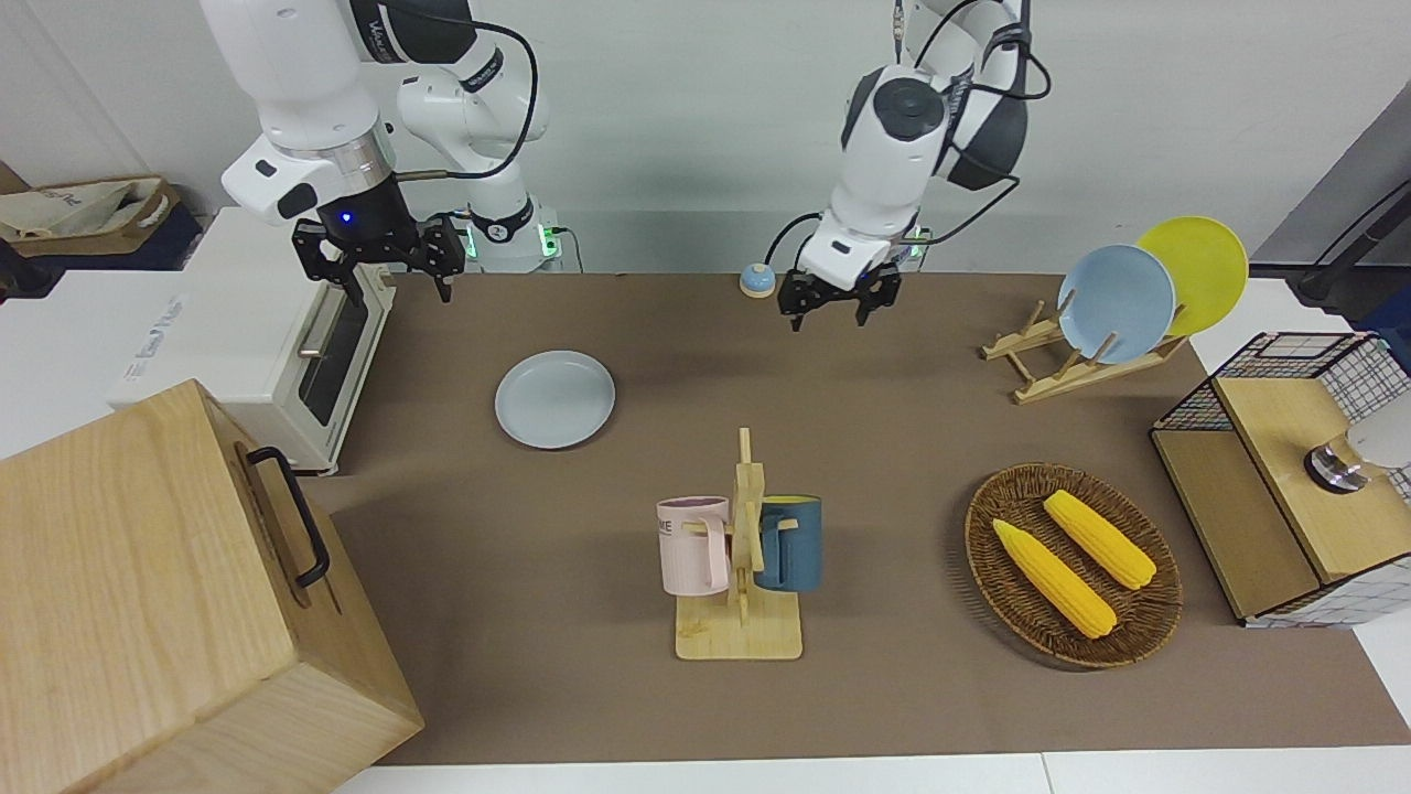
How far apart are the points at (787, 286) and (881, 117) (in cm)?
26.1
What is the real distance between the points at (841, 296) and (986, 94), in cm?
27.2
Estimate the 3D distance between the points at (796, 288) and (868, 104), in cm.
24.0
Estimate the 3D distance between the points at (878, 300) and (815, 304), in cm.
9.3
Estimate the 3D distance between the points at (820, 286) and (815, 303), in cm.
2.7
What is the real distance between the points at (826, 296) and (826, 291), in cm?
0.6
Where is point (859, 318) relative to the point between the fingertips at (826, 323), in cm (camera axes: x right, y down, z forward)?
4.5, -0.7, -0.2
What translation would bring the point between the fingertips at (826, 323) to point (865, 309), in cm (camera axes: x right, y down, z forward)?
4.8, -1.6, -2.8
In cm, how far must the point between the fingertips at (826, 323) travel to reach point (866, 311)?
5.8
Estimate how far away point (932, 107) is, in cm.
61.9
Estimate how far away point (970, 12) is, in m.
0.76
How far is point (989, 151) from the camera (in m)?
0.68
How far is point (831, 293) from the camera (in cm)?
83.2
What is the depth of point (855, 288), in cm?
80.0
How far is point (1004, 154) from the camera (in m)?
0.68
